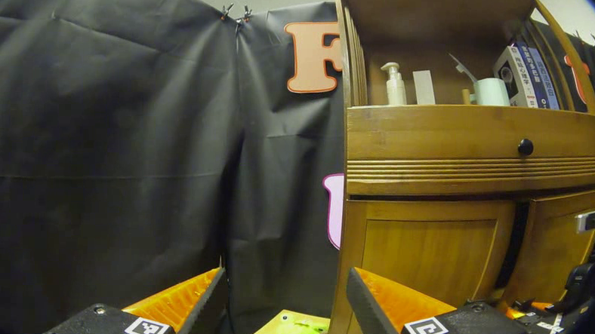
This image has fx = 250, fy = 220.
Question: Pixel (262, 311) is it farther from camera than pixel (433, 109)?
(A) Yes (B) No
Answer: A

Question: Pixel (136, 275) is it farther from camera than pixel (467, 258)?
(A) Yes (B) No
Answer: A

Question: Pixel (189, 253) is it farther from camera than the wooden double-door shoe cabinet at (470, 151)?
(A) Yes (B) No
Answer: A

